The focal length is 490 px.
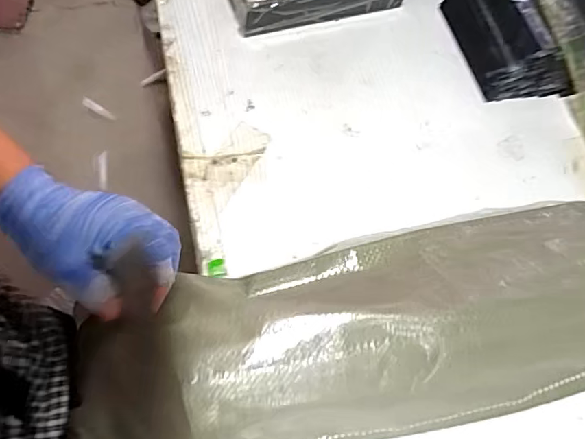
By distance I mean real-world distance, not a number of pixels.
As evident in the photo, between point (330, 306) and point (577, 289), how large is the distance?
203 millimetres

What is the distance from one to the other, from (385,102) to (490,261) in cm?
22.6

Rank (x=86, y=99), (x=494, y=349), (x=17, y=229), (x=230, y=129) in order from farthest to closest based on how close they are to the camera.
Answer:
(x=86, y=99)
(x=230, y=129)
(x=494, y=349)
(x=17, y=229)

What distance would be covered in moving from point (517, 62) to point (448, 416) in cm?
39.7

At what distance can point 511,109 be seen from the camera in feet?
1.899

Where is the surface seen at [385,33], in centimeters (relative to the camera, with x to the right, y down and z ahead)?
(11.5, -23.4, 59.2)

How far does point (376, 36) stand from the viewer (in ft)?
1.931

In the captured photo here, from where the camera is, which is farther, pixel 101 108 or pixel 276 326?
pixel 101 108

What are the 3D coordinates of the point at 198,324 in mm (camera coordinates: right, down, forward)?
(-72, 77, 378)

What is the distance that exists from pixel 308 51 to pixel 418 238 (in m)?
0.272

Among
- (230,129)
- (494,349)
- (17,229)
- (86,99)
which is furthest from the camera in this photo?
(86,99)

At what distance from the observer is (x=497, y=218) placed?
1.493ft

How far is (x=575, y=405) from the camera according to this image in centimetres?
47.4

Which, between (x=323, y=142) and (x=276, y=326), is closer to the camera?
(x=276, y=326)

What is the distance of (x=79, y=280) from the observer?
1.116ft

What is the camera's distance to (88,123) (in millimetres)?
1385

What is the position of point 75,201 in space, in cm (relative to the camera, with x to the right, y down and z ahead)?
(-16.2, -1.5, 35.4)

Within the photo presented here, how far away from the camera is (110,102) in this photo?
4.589 feet

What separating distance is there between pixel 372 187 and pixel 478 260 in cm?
14.4

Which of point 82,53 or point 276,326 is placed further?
point 82,53

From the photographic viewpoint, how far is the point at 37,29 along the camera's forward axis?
145.9 cm

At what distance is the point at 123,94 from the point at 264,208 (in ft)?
3.558

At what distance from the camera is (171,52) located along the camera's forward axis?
0.549 meters
